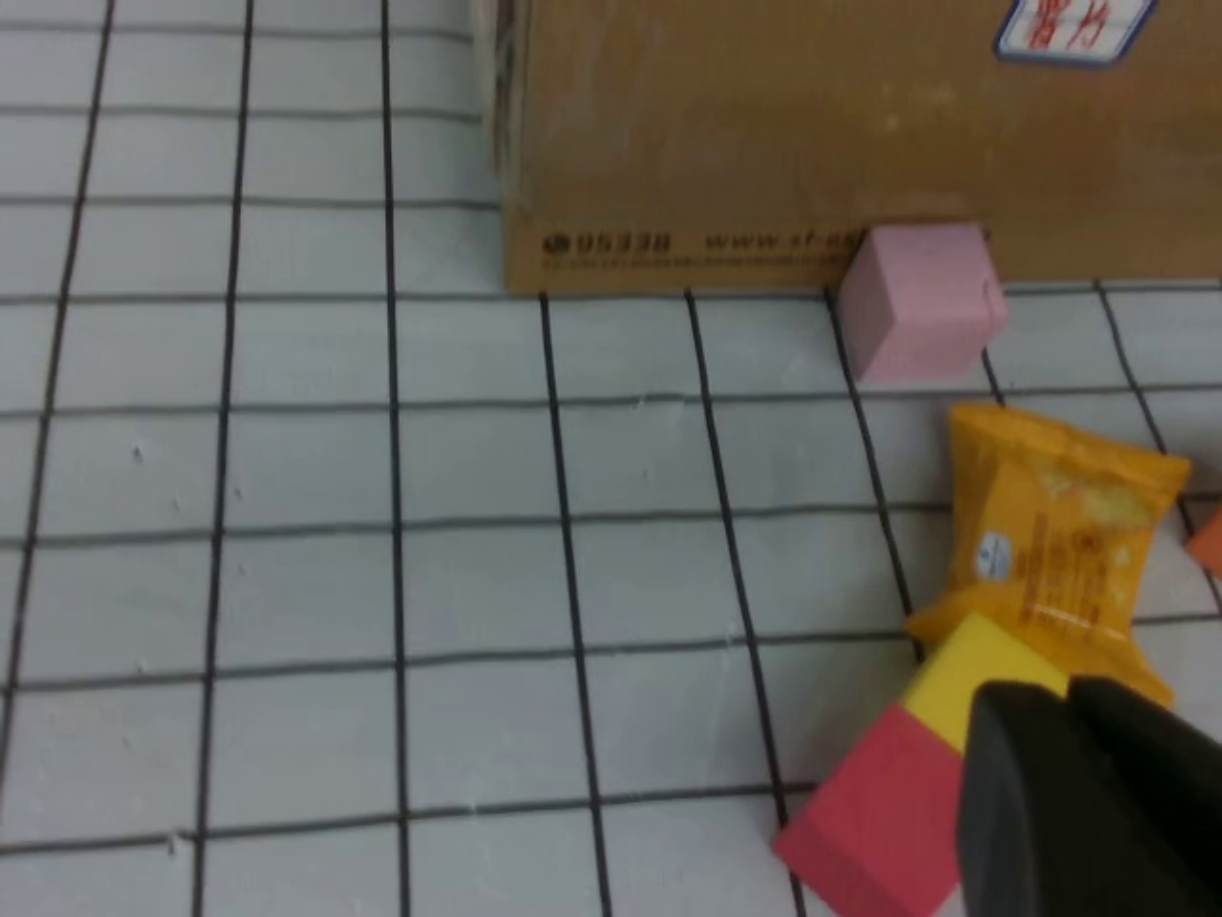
- Give your best guess for how wide the pink block at (x=923, y=300) is. [meters]
- 0.054 m
